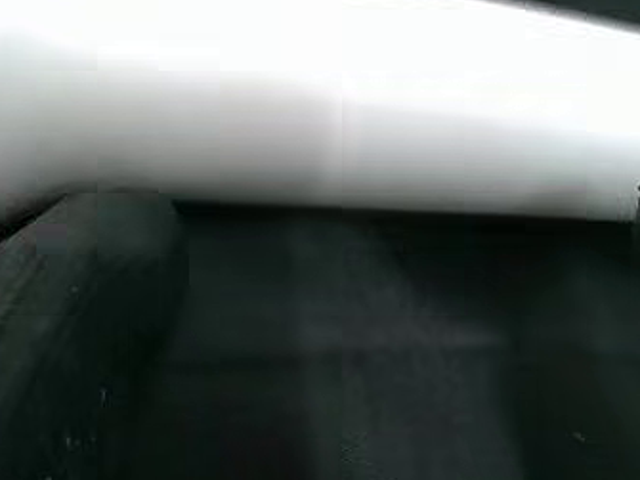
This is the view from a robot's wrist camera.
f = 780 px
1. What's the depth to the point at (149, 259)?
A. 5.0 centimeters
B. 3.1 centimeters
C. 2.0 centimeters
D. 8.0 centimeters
D. 8.0 centimeters
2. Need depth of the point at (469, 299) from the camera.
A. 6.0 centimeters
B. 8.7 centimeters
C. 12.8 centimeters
C. 12.8 centimeters
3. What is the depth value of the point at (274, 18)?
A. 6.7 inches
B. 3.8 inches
B. 3.8 inches
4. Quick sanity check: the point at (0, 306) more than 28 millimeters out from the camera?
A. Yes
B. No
A. Yes
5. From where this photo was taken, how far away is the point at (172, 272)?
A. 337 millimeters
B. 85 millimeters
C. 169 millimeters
B. 85 millimeters
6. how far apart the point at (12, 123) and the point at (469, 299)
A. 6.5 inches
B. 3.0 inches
B. 3.0 inches
